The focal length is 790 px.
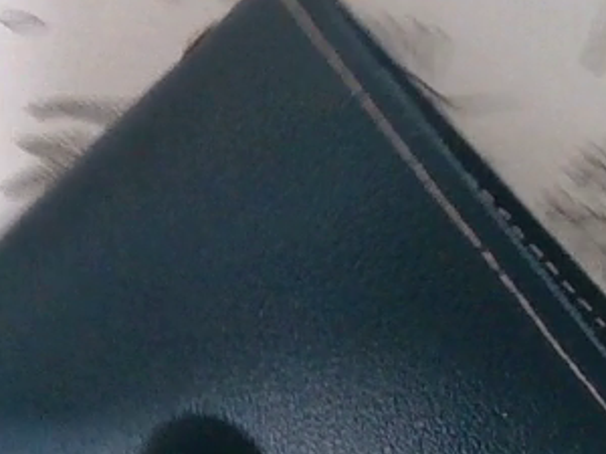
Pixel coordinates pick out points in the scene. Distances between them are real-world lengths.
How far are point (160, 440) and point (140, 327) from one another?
14 millimetres

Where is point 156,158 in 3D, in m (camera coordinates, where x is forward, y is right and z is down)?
(0.094, -0.018, -0.008)

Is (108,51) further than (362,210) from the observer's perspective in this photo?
Yes

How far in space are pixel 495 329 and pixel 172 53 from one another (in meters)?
0.06

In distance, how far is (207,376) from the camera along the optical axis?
9.4 cm

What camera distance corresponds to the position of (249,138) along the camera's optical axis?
0.09 metres

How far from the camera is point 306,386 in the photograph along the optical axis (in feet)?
0.30

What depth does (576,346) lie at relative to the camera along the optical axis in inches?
3.30

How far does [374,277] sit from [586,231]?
0.110ft

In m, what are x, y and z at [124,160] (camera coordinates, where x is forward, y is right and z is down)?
(0.095, -0.022, -0.008)

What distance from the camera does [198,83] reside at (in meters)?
0.09

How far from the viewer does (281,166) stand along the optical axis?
89mm

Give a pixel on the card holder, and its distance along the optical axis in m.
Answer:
(255,374), 0.092 m

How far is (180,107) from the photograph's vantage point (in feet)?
0.30

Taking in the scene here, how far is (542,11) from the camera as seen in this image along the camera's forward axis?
4.06 inches
